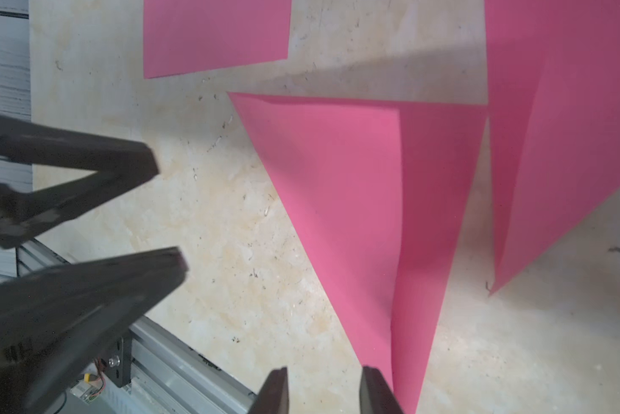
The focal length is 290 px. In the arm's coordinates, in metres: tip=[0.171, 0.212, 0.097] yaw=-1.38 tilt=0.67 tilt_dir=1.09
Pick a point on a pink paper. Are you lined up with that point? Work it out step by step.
Pink paper: pixel (613, 22)
Spot straight below the gripper: (406, 295)
Gap right in the picture ≈ 0.082 m
Gap up in the picture ≈ 0.121 m
Picture right, in the arm's axes = (cos(yaw), sin(yaw)) = (cos(-1.38), sin(-1.38)) = (0.190, -0.982)
Picture up, in the arm's axes = (-sin(yaw), cos(yaw)) = (0.982, 0.190)
Move = gap right · picture right + gap up · picture up = 0.082 · (0.190, -0.982) + 0.121 · (0.982, 0.190) = (0.134, -0.058) m
New position = tip + move = (0.171, 0.212) + (0.134, -0.058) = (0.305, 0.154) m
Length of the move = √(0.134² + (-0.058)²) = 0.146 m
Lined up (within 0.02 m)? 0.146 ≥ 0.02, so no
